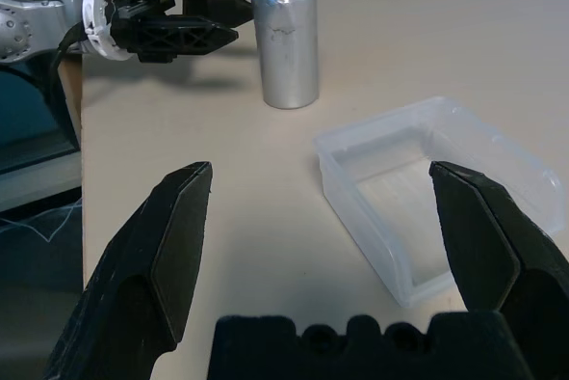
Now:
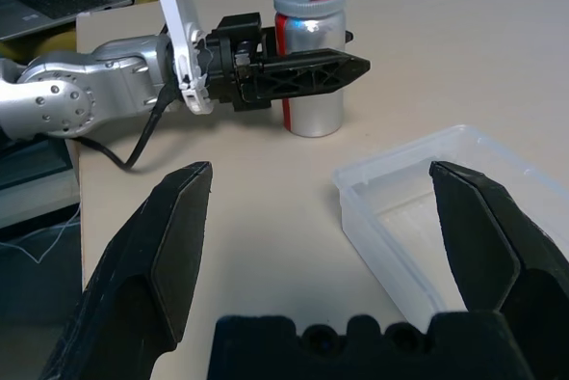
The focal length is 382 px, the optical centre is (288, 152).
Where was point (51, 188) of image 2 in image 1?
[60, 170]
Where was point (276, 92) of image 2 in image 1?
moved
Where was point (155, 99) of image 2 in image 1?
moved
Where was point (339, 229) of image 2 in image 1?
[320, 194]
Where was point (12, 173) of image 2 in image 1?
[22, 154]
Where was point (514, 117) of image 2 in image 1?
[499, 94]
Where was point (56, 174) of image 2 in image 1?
[65, 156]
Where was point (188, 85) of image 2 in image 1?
moved
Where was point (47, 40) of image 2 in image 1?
hidden
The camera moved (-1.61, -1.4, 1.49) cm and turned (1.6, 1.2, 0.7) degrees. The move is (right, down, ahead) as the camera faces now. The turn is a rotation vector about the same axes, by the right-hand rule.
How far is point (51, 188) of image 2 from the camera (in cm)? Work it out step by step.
Match in image 1: (60, 170)
Lens distortion: small
With the camera's turn undone = (60, 170) rotated by (-1.6, -1.2, -0.7) degrees = (49, 184)
Parallax in y = 184 − 188 = -4 px, too small to triangulate
Depth ≈ 133.0 cm
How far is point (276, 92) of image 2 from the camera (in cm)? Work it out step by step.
Match in image 1: it moved, so can't triangulate
Depth ≈ 28.6 cm
